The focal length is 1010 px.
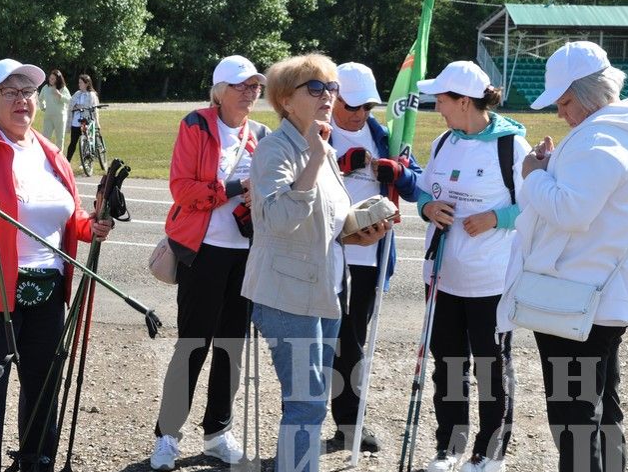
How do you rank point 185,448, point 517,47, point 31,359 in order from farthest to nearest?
point 517,47 > point 185,448 > point 31,359

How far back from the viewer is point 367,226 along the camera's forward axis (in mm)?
4305

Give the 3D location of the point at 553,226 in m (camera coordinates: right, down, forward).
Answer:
(0.92, -0.04, 3.90)

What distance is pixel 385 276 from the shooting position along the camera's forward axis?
5.39 metres

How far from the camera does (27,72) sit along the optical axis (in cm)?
434

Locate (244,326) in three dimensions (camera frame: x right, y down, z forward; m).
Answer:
(-0.36, 0.46, 5.19)

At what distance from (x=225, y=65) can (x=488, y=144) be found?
1.37 meters

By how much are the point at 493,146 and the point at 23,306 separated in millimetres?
2361

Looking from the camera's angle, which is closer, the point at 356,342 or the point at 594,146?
the point at 594,146

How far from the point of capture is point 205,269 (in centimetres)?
498

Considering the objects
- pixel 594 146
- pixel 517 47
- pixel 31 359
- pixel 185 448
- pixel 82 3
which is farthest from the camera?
pixel 517 47

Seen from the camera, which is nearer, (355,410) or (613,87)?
(613,87)

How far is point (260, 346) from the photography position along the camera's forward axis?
740 centimetres

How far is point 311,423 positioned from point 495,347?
1240 mm

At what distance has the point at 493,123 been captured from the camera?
5.10 meters

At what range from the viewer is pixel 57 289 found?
455cm

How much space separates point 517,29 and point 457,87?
49187 millimetres

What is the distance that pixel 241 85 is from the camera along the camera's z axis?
4.97 metres

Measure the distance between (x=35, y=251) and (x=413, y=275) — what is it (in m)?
5.91

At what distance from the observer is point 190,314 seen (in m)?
5.04

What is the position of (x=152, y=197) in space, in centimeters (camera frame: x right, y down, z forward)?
(-236, -56, 1479)

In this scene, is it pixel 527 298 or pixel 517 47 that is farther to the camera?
pixel 517 47

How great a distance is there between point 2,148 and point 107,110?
35687 millimetres
